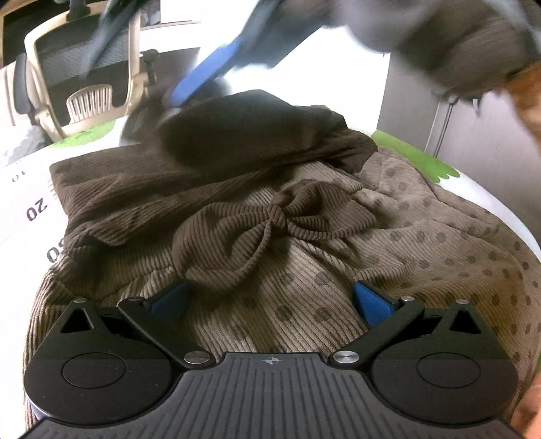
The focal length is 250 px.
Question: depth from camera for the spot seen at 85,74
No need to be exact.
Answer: ~25 inches

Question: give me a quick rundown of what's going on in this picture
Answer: a brown, textured piece of clothing with a bow-like knot and a dotted lower part is spread over a white surface. a black gripper with blue bits on its fingers is in the foreground, and a blurry dark arm-like shape reaches in from the top right. there's a chair in the background at the upper left.

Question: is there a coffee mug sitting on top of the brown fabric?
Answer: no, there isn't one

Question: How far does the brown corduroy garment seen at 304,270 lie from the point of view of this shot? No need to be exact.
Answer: ~5 inches

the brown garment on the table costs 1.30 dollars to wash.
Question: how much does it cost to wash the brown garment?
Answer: it costs 1.30 dollars to wash.

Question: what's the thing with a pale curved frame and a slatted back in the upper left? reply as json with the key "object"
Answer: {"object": "chair"}

